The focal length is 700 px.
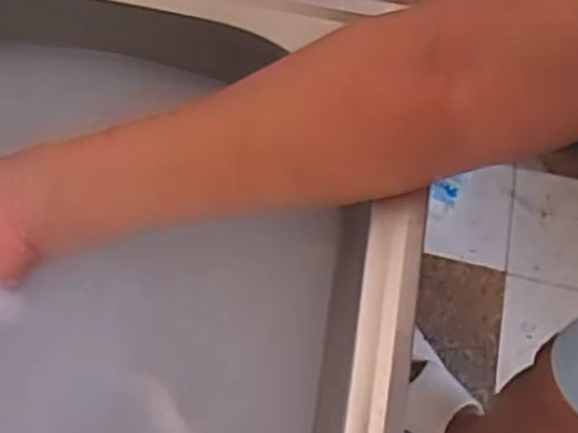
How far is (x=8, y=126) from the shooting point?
0.46 m

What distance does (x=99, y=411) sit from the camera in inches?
14.89

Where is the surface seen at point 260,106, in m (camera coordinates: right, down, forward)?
(-0.014, -0.053, 0.334)

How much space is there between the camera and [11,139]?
1.531ft

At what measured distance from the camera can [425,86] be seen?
0.31 metres

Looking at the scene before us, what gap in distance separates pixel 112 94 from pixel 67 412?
0.659ft

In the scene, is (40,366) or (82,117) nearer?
(40,366)

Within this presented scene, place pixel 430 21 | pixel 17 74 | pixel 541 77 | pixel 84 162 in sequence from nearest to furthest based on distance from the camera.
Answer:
pixel 541 77 < pixel 430 21 < pixel 84 162 < pixel 17 74

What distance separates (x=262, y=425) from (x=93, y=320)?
0.11 meters

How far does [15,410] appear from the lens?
0.36 m

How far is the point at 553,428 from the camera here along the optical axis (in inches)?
31.64

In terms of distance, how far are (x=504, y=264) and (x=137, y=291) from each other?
961mm

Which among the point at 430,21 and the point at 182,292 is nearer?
the point at 430,21

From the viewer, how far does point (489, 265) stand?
1.25 m

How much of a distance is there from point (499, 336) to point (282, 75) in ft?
3.15

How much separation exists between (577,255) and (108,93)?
1.01m

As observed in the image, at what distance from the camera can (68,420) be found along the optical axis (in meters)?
0.37

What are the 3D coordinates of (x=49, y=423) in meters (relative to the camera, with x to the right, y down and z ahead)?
(-0.125, 0.108, 0.364)

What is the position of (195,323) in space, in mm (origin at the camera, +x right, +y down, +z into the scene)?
(-54, 61, 408)

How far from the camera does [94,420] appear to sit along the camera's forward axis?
1.232 feet

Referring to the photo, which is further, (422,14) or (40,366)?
(40,366)

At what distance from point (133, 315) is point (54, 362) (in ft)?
0.16

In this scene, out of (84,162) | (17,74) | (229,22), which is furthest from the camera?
(17,74)
